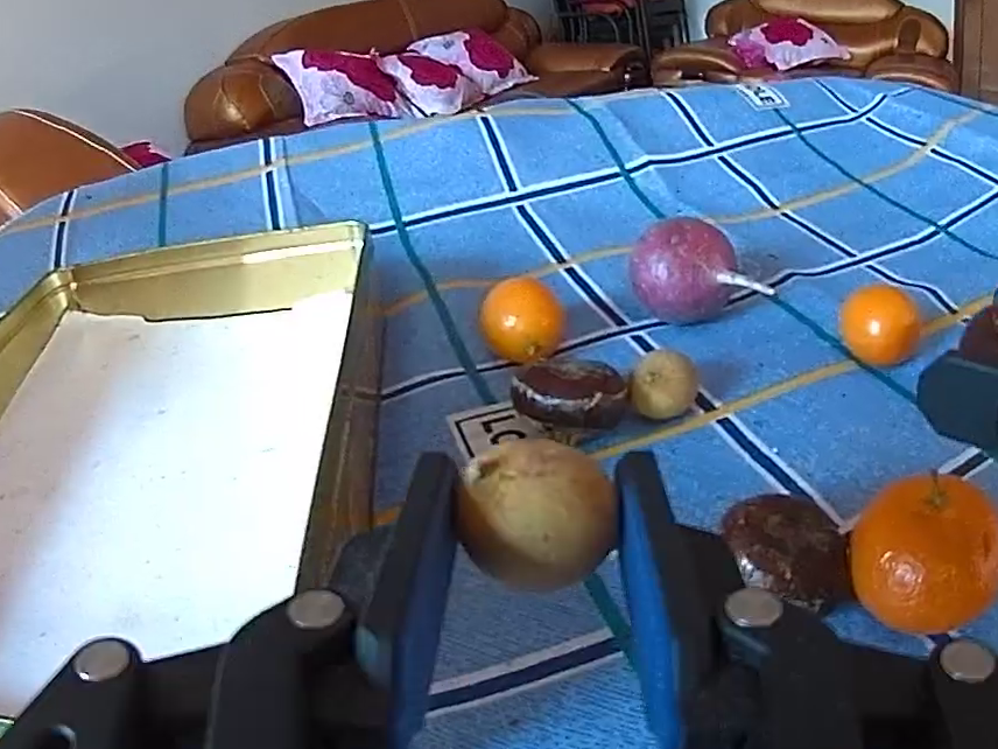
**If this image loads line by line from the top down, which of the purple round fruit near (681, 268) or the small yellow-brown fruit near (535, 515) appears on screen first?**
The purple round fruit

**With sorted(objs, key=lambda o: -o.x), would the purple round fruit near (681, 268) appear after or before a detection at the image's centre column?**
Before

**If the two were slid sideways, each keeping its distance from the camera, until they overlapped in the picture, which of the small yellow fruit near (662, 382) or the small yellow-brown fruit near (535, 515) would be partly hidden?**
The small yellow fruit

